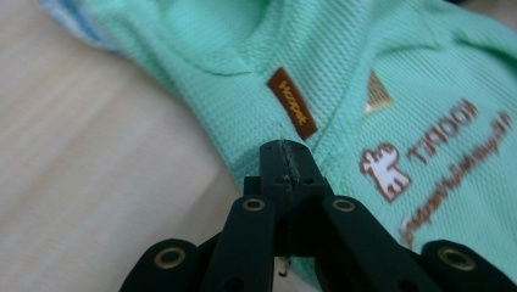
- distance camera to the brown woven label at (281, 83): 0.102 m
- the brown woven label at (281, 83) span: 0.027 m
